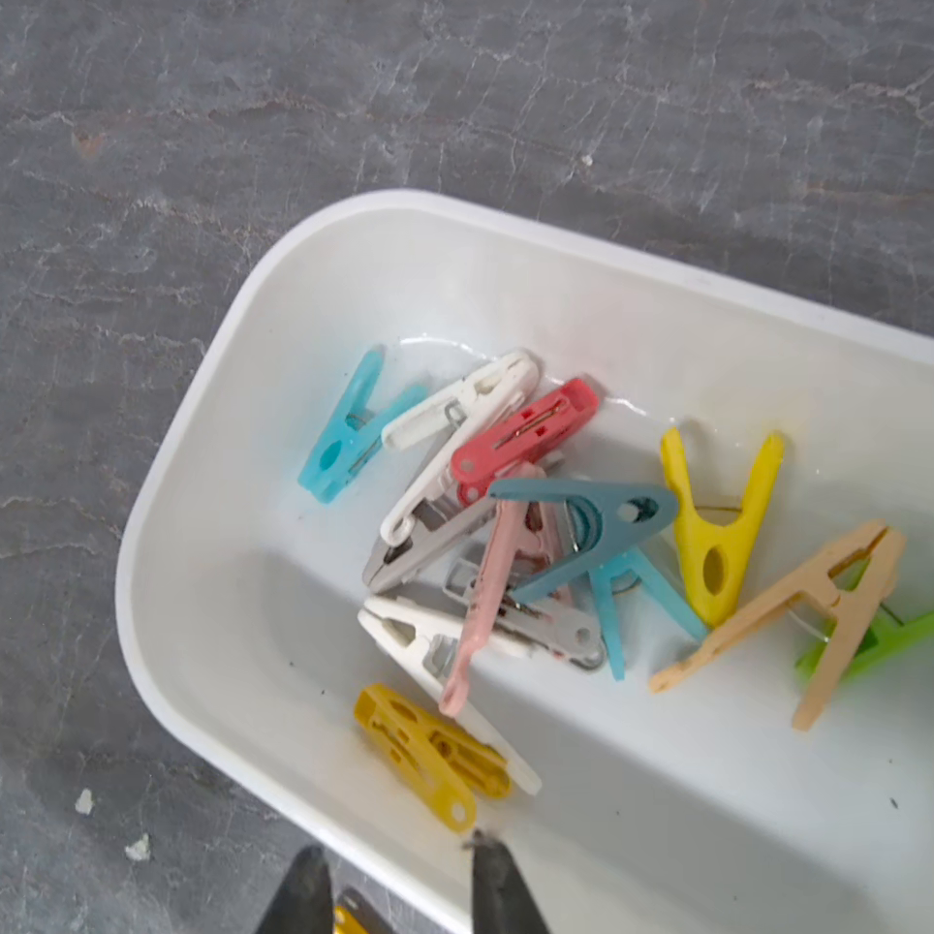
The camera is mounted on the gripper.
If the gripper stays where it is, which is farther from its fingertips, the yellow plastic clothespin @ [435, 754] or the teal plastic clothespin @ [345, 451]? teal plastic clothespin
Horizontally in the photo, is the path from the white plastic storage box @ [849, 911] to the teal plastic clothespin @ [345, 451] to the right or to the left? left
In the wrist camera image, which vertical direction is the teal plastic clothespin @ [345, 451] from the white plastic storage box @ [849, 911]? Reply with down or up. up
